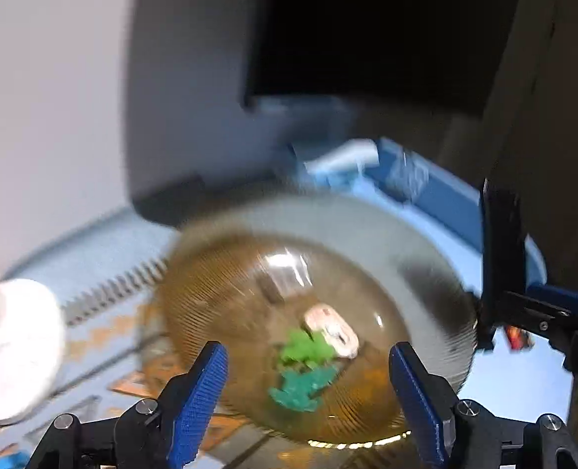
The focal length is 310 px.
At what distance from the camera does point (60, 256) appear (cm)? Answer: The depth is 27.7 centimetres.
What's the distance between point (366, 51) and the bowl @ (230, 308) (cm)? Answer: Roughly 32.7 centimetres.
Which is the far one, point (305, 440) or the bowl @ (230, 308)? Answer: Looks like the bowl @ (230, 308).
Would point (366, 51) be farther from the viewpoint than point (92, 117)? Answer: Yes
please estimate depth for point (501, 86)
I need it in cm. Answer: 128.6 centimetres, roughly.
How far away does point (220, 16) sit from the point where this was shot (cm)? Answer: Estimated at 27.3 centimetres.
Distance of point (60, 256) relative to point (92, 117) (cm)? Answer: About 15.7 centimetres apart.
